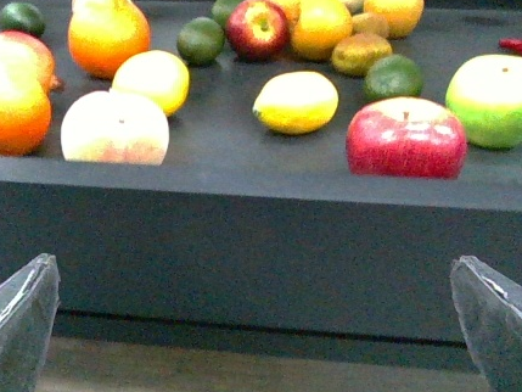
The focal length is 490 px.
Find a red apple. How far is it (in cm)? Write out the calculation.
Location: (402, 135)
Edges: (347, 134), (465, 139)
Size in pixels = sqrt((465 - 347)**2 + (139 - 134)**2) = 118 px
True size ~ 8.2 cm
Depth = focal length * true size / size in pixels = 490 * 8.2 / 118 = 34.1 cm
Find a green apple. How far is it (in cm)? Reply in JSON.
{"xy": [499, 93], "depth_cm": 41.7}
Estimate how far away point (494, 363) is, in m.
0.087
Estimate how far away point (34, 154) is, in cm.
42.5
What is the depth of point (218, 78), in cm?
59.6
